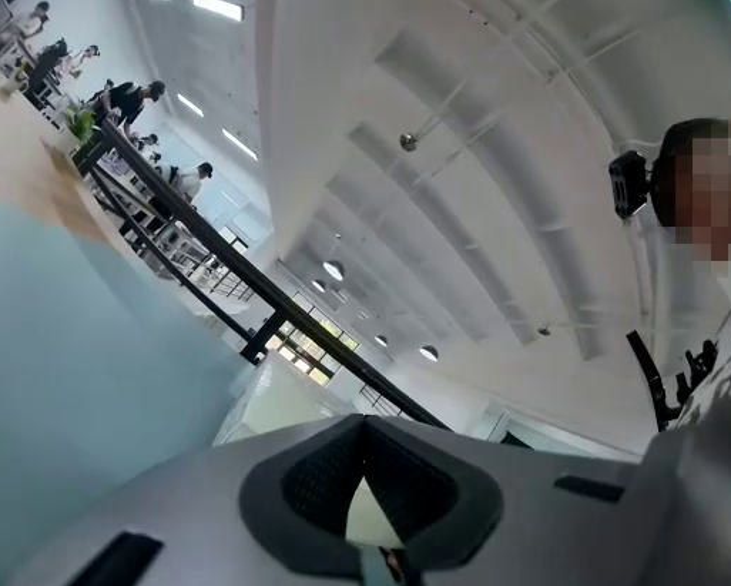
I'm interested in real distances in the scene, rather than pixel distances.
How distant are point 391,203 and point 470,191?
1537 mm

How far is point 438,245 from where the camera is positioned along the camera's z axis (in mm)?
3944

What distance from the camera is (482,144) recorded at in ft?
6.708

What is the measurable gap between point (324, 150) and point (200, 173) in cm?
190.6

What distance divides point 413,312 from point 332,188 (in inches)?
157.96

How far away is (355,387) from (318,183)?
6.481 m

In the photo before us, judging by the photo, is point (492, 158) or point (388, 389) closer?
point (388, 389)

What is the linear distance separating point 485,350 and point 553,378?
1.912 m

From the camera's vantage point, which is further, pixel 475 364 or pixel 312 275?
pixel 312 275

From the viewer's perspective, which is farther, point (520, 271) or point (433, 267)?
point (433, 267)

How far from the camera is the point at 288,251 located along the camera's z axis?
7051mm

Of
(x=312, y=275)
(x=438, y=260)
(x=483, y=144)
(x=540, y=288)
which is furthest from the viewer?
(x=312, y=275)

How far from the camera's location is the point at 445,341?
21.224 feet

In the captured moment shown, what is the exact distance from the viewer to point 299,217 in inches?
200.83

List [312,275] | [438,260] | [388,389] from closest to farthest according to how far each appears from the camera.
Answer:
[388,389] < [438,260] < [312,275]

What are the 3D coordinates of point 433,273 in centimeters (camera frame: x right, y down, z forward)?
(148.6, -44.9, 458.3)

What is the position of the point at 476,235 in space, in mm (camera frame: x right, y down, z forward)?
(1796, -952, 3260)

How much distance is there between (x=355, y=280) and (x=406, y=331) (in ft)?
8.298

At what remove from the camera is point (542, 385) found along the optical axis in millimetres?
3735

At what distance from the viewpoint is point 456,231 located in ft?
11.536

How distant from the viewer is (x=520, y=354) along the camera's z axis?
4.312 metres

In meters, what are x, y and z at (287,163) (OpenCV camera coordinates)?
(-1.129, -1.918, 2.841)

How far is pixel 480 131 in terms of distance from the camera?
189.6 cm
